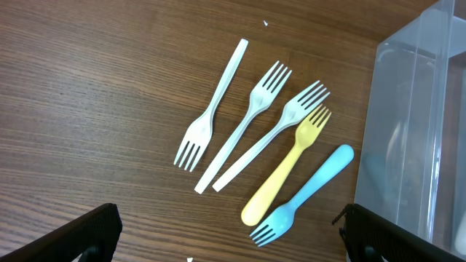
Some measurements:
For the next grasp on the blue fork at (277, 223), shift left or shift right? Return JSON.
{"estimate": "right"}
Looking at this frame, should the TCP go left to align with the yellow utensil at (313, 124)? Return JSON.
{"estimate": false}
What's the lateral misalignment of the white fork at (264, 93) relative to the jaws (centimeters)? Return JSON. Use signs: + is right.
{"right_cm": 3.7}
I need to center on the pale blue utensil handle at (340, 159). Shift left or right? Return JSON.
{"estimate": "right"}
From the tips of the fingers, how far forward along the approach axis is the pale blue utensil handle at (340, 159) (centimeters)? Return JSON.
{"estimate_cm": 16.3}
